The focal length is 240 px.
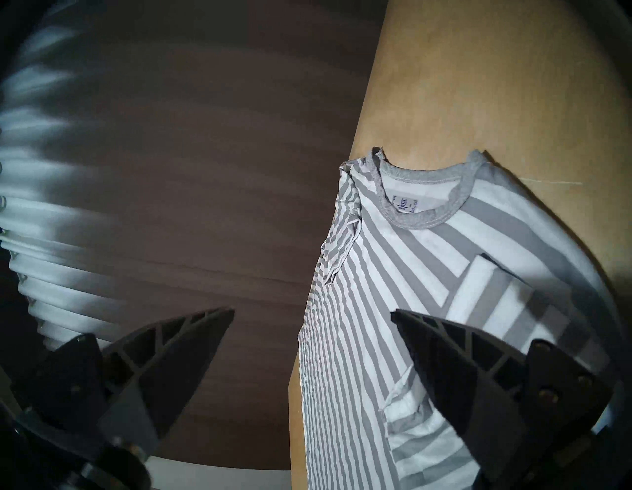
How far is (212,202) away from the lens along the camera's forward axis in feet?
3.504

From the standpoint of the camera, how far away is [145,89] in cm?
81.5

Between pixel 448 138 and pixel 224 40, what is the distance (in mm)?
964

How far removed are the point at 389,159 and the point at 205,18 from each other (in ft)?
3.121

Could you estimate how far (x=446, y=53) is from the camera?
0.708ft

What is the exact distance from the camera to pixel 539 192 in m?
0.121

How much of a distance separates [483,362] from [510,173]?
0.142 metres

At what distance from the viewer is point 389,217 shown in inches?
11.86

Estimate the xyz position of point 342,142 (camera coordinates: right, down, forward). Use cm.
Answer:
(12.6, -42.3, 98.6)

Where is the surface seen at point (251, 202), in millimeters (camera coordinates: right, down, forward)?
(-278, -184, 1082)

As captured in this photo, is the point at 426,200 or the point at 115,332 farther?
the point at 115,332

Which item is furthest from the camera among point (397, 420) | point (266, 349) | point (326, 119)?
point (266, 349)

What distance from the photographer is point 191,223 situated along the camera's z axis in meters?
1.108

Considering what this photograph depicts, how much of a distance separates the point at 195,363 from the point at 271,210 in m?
1.062

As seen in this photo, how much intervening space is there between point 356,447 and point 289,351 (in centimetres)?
138.9

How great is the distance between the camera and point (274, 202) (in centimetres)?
109.1

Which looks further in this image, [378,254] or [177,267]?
[177,267]

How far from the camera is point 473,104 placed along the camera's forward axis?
0.591 ft

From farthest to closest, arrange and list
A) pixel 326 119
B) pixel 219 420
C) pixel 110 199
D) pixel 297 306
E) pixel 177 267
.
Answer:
pixel 219 420
pixel 297 306
pixel 177 267
pixel 110 199
pixel 326 119

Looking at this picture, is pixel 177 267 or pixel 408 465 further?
pixel 177 267

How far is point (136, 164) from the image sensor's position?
37.66 inches

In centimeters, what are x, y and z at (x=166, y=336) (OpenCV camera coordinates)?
(-4.9, 3.1, 7.5)

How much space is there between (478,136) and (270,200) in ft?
3.193
